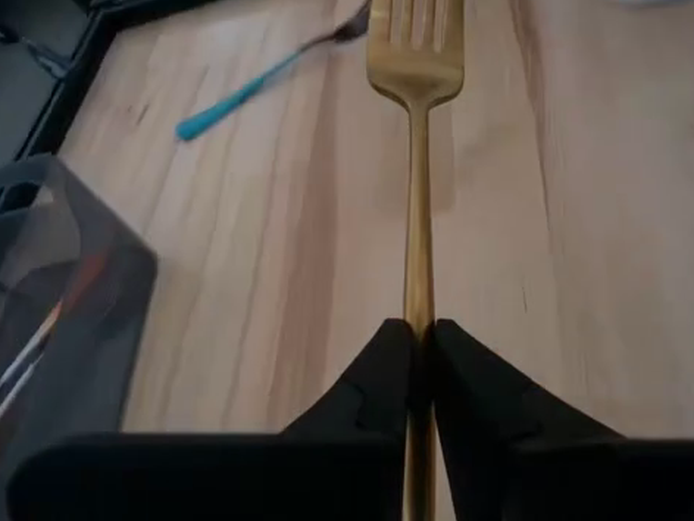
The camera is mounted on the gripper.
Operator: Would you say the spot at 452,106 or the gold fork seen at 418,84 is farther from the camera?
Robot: The spot at 452,106.
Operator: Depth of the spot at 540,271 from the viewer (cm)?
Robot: 21.7cm.
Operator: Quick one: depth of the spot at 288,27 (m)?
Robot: 0.393m.
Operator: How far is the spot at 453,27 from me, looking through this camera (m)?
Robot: 0.126m.
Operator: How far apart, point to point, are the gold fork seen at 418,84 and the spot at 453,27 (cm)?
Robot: 2.1cm.
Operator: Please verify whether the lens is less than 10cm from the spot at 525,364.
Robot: No.
